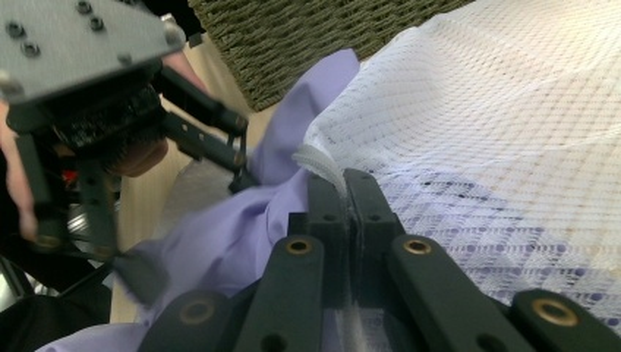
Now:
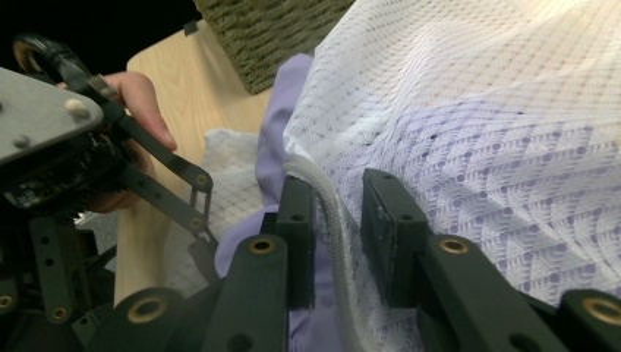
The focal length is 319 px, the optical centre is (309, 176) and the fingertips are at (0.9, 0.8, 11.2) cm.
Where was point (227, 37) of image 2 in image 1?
[232, 54]
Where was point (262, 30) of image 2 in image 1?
[267, 47]
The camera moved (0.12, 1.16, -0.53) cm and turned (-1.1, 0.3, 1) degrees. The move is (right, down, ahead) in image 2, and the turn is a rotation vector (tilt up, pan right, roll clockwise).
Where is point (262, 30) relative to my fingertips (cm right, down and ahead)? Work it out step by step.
Match in image 1: (267, 47)
Lens distortion: small, but the parallax is too slight for a reliable depth
Estimated depth ≈ 27.0 cm
Right of the camera = (x − centre x) × depth / focal length = (262 − 309) × 27.0 / 319 = -4.0 cm
Down from the camera = (y − centre y) × depth / focal length = (30 − 176) × 27.0 / 319 = -12.4 cm
Offset = (right, down, depth) − fingertips = (-4.0, -12.4, 27.0) − (0.9, 0.8, 11.2) = (-4.9, -13.2, 15.8) cm
Would the fingertips close on that exact spot? no
